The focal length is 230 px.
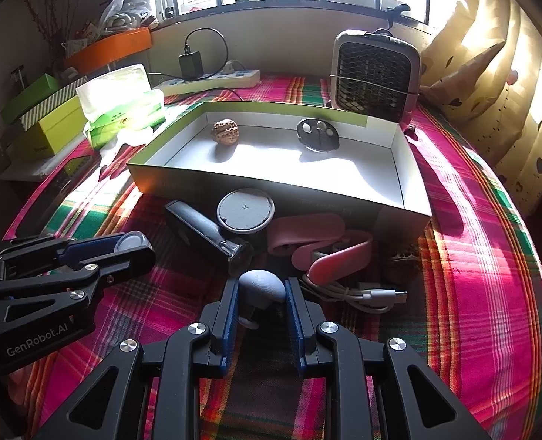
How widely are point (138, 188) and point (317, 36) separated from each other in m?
0.55

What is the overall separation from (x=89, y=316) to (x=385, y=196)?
21.5cm

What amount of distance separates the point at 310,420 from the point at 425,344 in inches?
3.15

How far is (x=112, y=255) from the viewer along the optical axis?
106 mm

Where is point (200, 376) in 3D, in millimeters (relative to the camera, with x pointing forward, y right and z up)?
(62, -24, -54)

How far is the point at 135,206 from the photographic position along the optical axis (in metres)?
0.18

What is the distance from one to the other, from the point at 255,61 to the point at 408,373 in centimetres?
66.7

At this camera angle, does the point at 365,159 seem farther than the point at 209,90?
No

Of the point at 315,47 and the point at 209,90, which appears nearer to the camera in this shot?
the point at 209,90

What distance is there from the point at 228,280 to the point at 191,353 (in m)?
0.05

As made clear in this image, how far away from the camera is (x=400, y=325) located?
0.360 feet

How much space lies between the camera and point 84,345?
0.319ft

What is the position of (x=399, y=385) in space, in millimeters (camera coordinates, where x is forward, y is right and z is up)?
(45, 39, -48)

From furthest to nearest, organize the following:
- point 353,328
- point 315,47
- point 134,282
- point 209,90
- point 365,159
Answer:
point 315,47 > point 209,90 > point 365,159 > point 134,282 > point 353,328

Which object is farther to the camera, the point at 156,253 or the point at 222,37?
the point at 222,37

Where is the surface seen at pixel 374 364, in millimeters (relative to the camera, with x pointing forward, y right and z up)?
(62, 37, -50)

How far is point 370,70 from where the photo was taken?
0.700 ft

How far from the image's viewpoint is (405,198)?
17.1cm

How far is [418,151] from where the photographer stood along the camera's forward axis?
238mm

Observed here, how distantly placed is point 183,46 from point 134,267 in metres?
0.67

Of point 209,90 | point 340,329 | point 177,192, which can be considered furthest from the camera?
point 209,90

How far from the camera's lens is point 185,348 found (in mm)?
63

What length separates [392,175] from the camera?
19.8cm
